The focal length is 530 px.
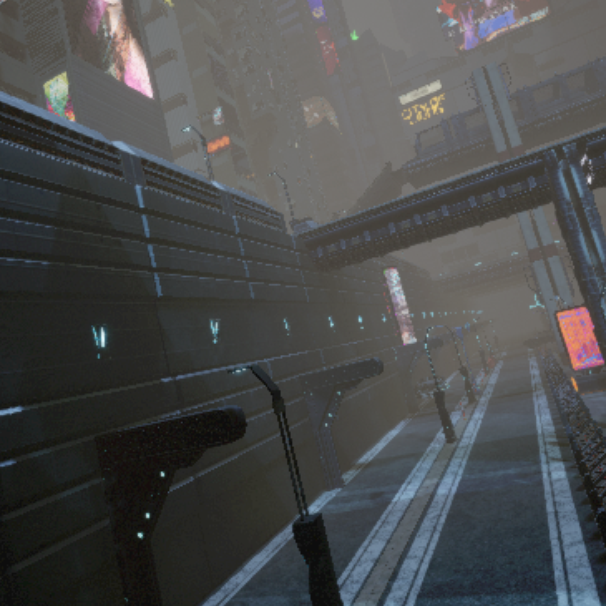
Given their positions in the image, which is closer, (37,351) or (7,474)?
(7,474)

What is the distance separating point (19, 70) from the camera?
3192 centimetres

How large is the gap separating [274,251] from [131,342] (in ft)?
36.8

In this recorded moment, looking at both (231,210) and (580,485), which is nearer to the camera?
(580,485)

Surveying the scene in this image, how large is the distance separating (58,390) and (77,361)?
0.91 metres

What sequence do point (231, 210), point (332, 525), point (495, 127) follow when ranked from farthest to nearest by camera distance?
point (495, 127), point (231, 210), point (332, 525)

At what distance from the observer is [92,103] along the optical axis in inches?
1292

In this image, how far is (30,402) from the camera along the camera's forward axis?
11279mm

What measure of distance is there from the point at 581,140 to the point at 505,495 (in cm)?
1631

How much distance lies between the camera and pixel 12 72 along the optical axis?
31.4 m

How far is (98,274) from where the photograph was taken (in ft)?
44.4

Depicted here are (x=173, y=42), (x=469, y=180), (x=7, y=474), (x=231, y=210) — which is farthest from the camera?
(x=173, y=42)

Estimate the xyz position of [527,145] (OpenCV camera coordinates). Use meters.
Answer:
(21.03, -15.00, 50.21)

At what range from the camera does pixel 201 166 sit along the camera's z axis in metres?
62.1

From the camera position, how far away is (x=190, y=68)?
65.4 meters

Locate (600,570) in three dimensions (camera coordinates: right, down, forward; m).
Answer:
(5.99, 5.38, 11.13)

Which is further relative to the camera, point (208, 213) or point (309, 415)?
point (309, 415)

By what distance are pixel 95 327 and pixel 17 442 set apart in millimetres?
3582

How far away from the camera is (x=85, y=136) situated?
1515cm

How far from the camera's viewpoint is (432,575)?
499 inches

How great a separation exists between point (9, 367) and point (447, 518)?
1264cm

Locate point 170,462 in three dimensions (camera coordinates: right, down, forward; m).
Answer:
(-2.90, 3.42, 11.55)

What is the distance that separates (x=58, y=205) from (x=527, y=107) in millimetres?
45533
